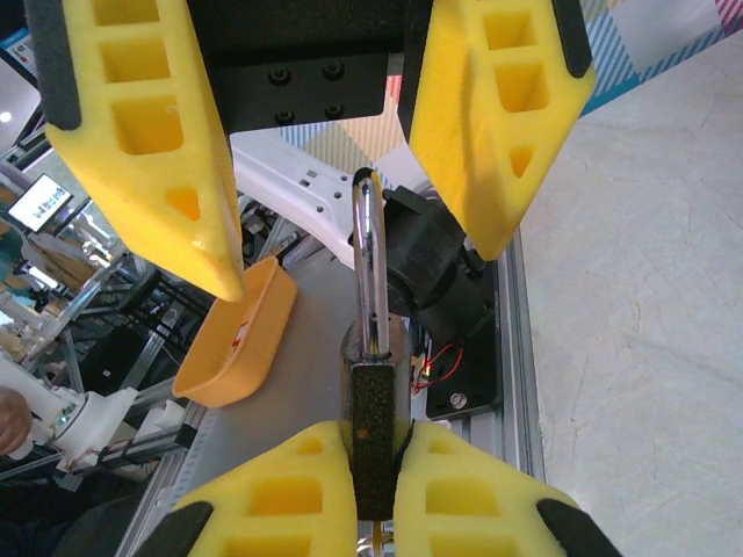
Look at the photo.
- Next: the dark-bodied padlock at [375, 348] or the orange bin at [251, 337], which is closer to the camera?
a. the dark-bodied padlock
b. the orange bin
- a
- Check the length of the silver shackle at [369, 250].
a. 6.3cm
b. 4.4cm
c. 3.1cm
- c
